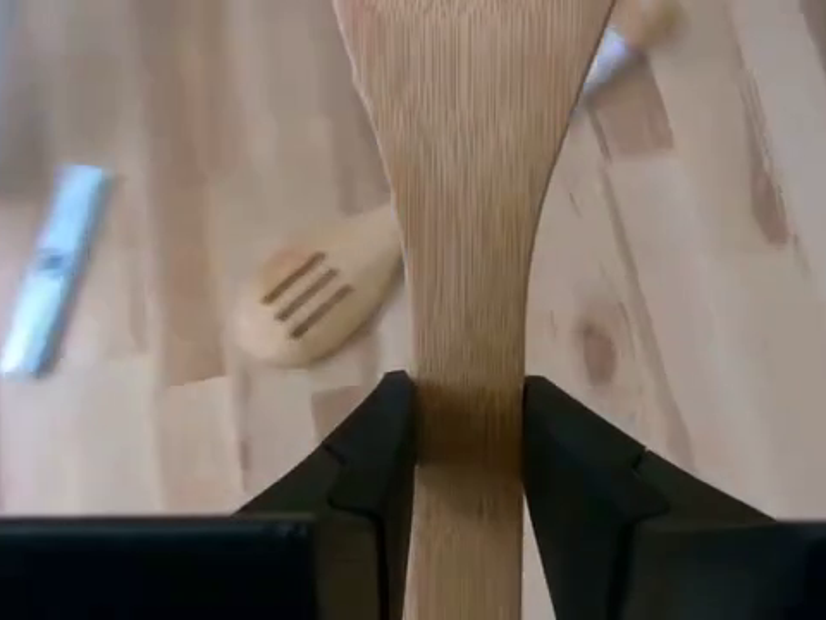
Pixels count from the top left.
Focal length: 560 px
teleop here, will the white-bladed knife located at x=49, y=266 fit between the pads at 7 cm open? (yes/no) Answer: Yes
Compute the real length of the white-bladed knife located at x=49, y=266. (in centimetres) Answer: 12.5
Please tell me the depth of the forked wooden turner located at x=307, y=310 as seen from the camera. (in centimetres) Answer: 29.6
From the white-bladed knife located at x=49, y=266, how far is the forked wooden turner located at x=307, y=310? (in centimetres) Answer: 15.6
